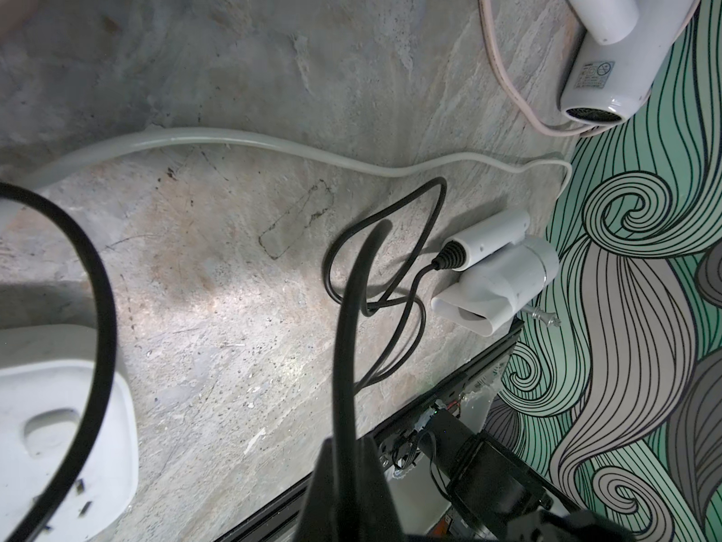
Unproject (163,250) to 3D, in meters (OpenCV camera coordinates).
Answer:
(-0.094, -0.009, 0.141)

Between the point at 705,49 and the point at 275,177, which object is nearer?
the point at 275,177

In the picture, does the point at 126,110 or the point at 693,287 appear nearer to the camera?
the point at 126,110

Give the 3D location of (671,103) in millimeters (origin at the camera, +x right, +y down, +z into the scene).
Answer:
(409, -207, 423)

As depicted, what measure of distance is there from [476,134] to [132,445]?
0.314m

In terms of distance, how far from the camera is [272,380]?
0.217 meters

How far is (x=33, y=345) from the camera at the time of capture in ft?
0.347

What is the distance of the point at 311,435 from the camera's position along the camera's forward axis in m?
0.273

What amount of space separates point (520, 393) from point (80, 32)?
2.502ft

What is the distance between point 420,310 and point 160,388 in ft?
0.776

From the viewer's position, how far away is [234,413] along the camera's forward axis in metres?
0.205

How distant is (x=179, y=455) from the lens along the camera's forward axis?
0.610 ft

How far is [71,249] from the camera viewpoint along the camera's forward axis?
0.118 metres

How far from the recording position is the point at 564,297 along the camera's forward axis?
55.5 cm

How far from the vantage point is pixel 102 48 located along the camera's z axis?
106 mm

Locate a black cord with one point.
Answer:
(354,301)

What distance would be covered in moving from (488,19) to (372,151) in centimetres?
12.9

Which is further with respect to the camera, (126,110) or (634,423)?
(634,423)
